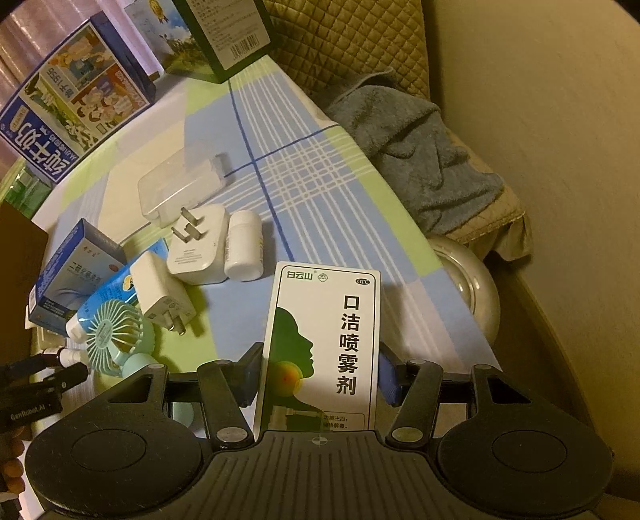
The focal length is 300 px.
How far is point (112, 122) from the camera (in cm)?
39.2
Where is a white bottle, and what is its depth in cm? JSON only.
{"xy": [243, 262], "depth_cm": 20.0}
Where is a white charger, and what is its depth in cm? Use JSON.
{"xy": [163, 299], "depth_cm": 18.6}
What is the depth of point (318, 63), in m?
0.54
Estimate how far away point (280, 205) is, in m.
0.24
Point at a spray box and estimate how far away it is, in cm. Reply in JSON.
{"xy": [319, 381], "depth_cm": 11.5}
